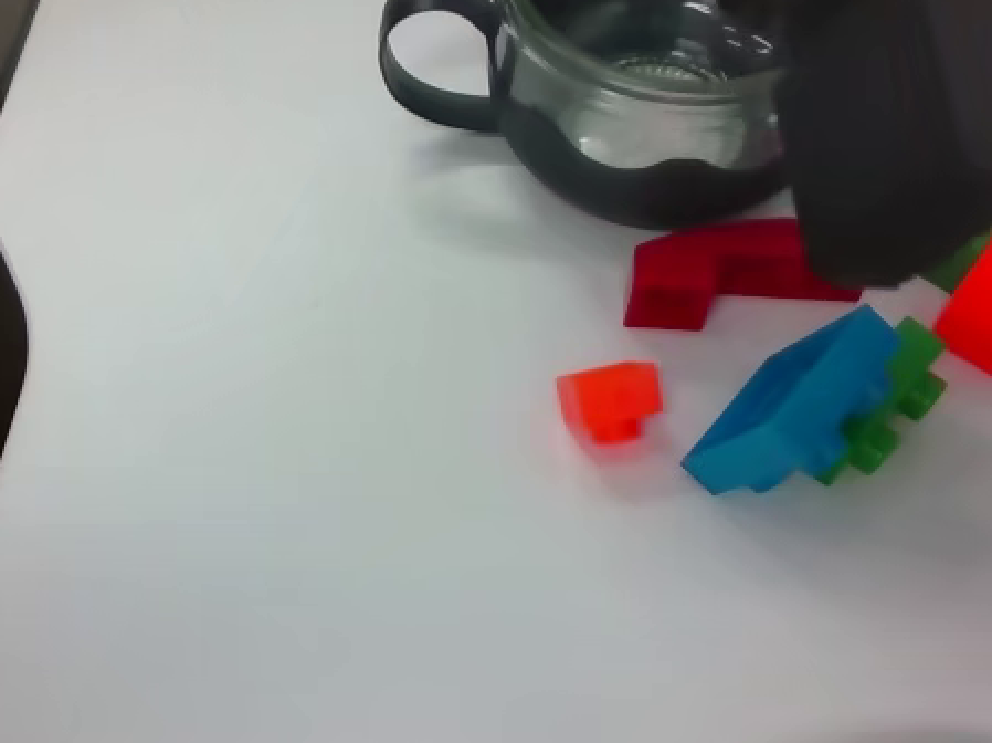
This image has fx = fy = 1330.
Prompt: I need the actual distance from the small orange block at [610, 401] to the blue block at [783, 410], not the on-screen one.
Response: About 3.2 centimetres.

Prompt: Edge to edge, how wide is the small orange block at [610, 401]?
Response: About 1.9 centimetres.

